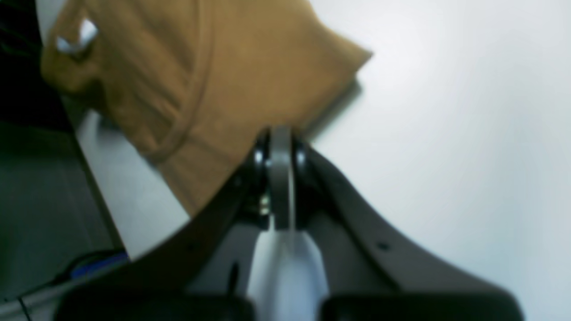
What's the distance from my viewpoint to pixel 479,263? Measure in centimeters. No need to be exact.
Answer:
14
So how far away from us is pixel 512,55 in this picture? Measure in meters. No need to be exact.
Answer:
0.13
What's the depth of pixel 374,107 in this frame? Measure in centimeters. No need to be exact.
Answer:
16
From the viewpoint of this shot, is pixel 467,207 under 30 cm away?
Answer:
Yes.
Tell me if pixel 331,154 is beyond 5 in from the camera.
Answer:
Yes.
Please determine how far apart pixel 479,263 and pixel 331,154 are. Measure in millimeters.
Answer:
105
